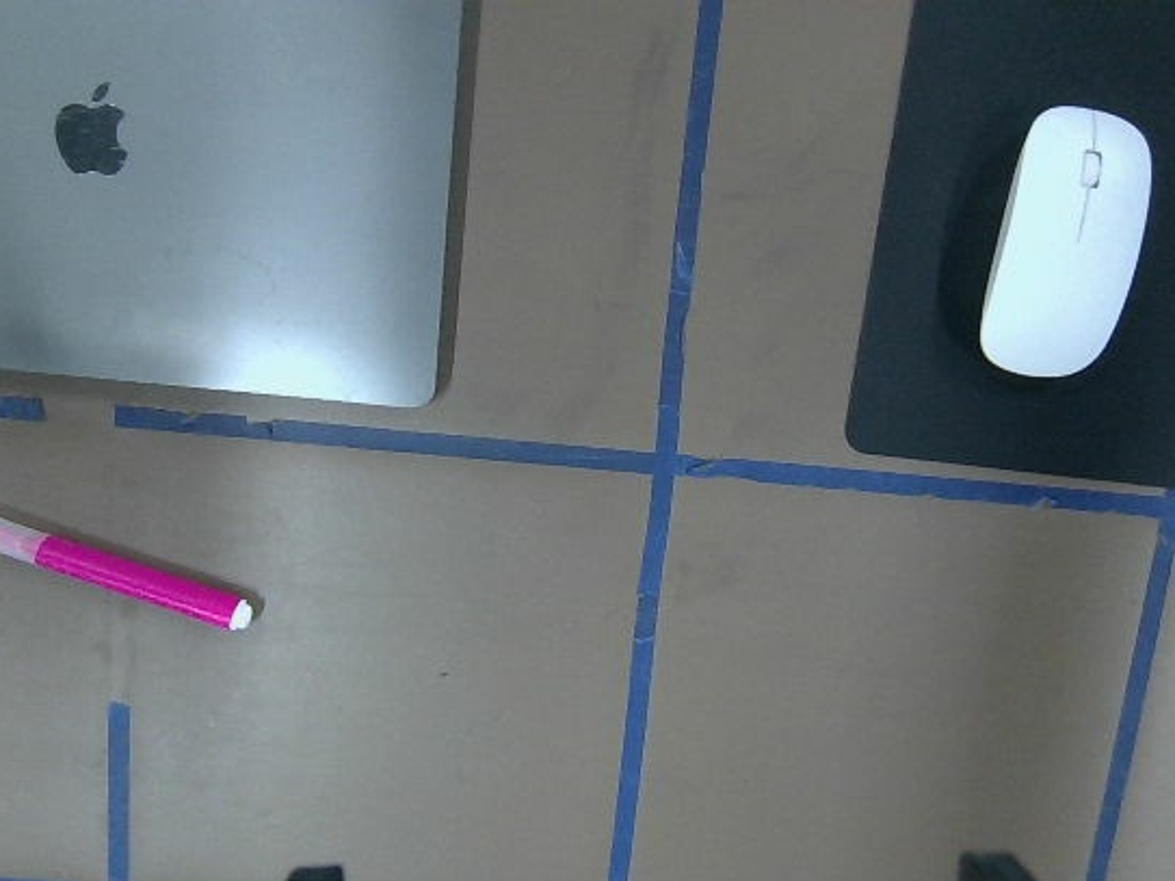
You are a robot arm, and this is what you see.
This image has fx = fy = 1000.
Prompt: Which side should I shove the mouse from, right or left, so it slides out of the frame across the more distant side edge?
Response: right

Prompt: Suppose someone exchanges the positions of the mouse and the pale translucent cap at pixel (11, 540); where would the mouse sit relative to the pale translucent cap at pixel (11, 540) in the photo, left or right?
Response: left

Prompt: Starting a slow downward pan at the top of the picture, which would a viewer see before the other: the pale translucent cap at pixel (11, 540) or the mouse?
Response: the mouse

